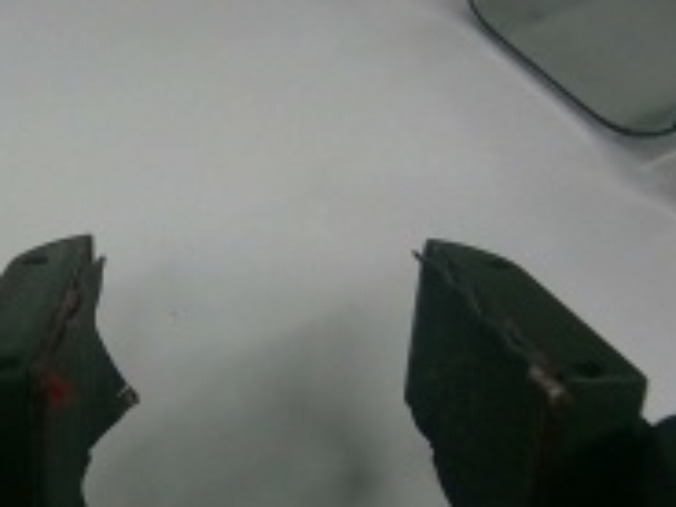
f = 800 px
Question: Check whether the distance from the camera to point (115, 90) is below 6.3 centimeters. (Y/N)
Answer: N

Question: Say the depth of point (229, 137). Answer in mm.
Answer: about 154 millimeters

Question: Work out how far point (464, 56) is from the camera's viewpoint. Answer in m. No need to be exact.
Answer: about 0.18 meters

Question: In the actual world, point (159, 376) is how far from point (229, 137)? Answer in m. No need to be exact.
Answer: about 0.05 meters

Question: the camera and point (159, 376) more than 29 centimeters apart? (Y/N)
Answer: N

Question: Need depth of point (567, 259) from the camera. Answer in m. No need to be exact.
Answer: about 0.15 meters

